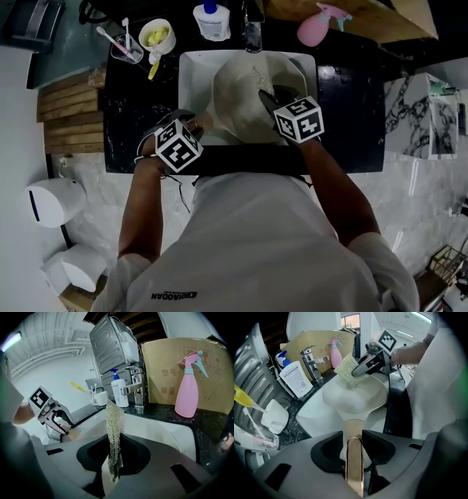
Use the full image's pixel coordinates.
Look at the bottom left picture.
The distance of pixel (121,402) from the scrubber at (115,418) is about 20.3 centimetres.
For pixel (83,402) versus the scrubber at (115,418), the deeper object is pixel (83,402).
Along the optical axis, pixel (75,393) is offset behind pixel (121,402) by 135.5 centimetres.
